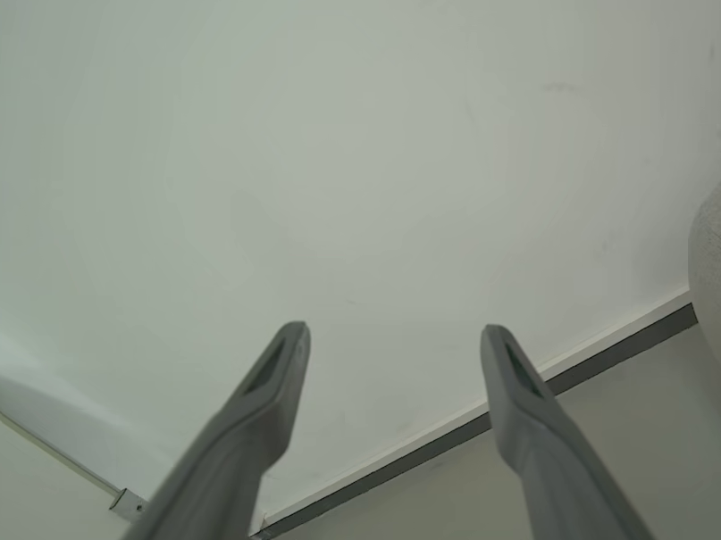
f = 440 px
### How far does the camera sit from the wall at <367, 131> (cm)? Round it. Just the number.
60

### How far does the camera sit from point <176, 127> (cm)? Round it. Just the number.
64

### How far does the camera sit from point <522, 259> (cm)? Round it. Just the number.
63

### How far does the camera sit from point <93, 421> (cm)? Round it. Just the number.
96

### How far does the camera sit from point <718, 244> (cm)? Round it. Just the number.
31

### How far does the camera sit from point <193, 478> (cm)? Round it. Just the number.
7

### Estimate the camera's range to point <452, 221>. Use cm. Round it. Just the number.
63

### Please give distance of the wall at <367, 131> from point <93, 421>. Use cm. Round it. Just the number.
86

